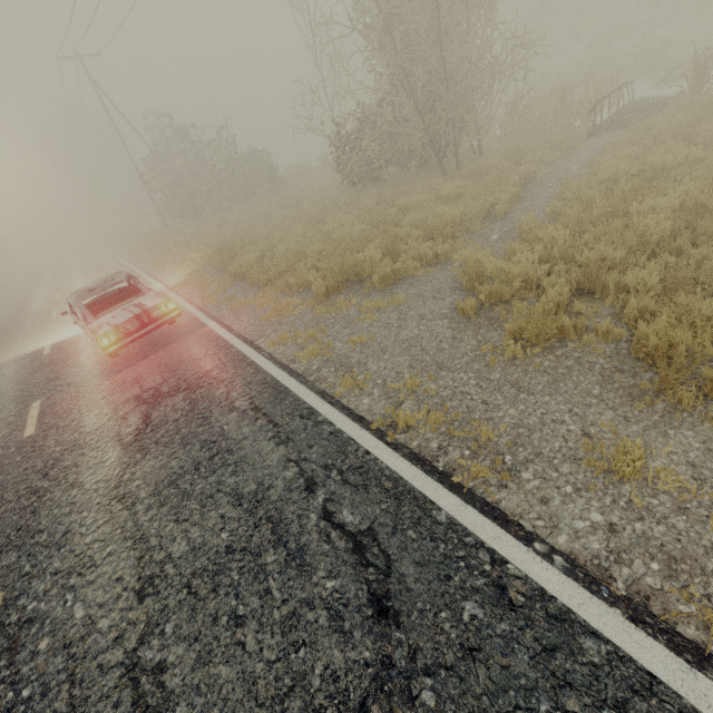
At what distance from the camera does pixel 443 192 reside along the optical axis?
10.8m

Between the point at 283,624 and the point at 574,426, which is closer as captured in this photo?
the point at 283,624

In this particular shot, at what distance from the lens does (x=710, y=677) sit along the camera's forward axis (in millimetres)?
1813

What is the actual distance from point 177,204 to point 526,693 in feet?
106

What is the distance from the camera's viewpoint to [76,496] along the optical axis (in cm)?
435

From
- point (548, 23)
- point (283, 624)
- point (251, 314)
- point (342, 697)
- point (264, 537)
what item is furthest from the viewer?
point (548, 23)

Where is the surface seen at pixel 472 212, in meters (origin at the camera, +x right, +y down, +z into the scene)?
(2.88, -3.57, 8.81)

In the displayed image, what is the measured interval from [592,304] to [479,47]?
33.9 feet

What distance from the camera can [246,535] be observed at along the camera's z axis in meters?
3.22

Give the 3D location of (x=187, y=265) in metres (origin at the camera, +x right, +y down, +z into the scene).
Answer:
(-7.16, -3.85, 15.12)

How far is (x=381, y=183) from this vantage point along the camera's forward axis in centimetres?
1648

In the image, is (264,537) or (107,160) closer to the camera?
(264,537)

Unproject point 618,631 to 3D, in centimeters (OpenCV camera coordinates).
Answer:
(150, 157, 204)

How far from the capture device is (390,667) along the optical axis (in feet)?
7.10

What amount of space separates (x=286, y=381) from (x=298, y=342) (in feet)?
4.49

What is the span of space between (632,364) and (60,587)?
19.8 feet

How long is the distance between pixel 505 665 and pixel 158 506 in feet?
11.3

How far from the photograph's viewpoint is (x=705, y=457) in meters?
2.81

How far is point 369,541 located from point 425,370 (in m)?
2.42

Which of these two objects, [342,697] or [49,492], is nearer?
[342,697]

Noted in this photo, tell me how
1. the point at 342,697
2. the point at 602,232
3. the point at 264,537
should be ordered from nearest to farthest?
1. the point at 342,697
2. the point at 264,537
3. the point at 602,232

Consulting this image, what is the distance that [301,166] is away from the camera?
26750 mm

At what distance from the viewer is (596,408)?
11.4ft
